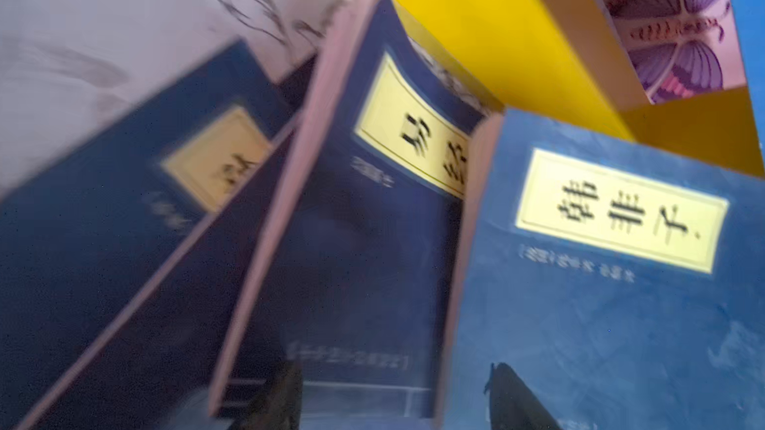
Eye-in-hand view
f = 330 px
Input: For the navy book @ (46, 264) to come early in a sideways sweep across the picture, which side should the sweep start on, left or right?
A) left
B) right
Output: A
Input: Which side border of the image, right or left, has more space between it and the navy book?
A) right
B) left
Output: A
